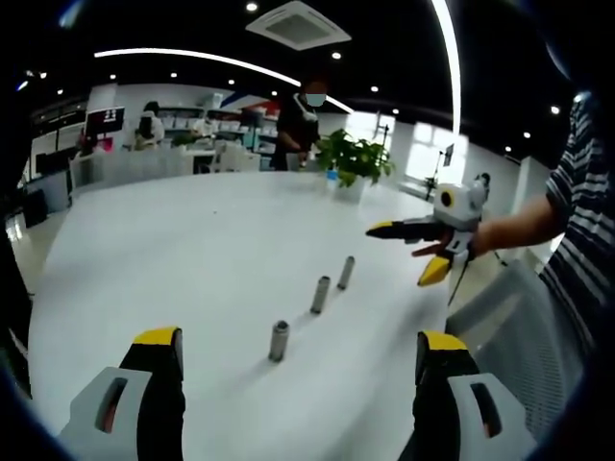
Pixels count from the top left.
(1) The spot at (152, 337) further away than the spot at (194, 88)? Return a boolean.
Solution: False
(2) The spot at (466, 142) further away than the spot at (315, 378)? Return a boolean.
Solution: True
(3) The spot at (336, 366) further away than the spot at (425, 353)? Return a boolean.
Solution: True
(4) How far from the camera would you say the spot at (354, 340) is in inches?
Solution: ~9.0 in
